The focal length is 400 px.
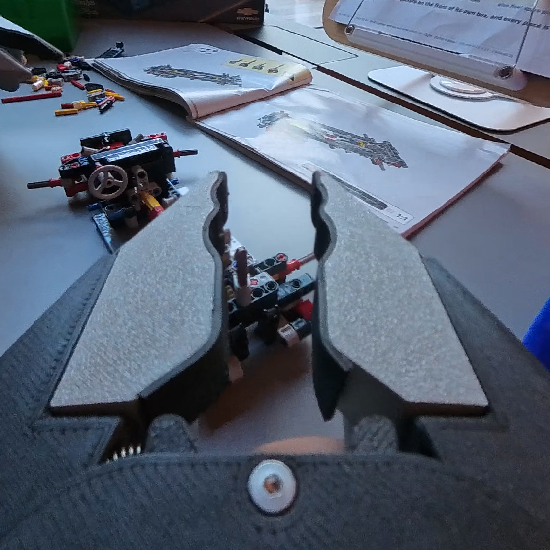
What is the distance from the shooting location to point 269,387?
203 millimetres

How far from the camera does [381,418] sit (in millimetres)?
65

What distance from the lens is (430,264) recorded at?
0.093 meters

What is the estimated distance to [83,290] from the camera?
85 mm

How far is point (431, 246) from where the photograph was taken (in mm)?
280

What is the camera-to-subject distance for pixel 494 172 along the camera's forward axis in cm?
35.8

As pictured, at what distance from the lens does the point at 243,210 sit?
301 millimetres

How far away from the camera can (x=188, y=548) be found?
5.0 cm

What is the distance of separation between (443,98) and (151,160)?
40.1 cm

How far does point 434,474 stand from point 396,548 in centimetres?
1.0

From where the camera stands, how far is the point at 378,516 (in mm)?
53

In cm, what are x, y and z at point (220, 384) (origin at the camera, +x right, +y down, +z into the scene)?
(-1.1, 2.1, 8.4)

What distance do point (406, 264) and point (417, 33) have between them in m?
0.427

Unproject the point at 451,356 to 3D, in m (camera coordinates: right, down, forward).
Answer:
(0.031, 0.014, 0.074)

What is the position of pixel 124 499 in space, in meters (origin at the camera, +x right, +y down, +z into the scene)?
(-0.018, 0.027, 0.053)
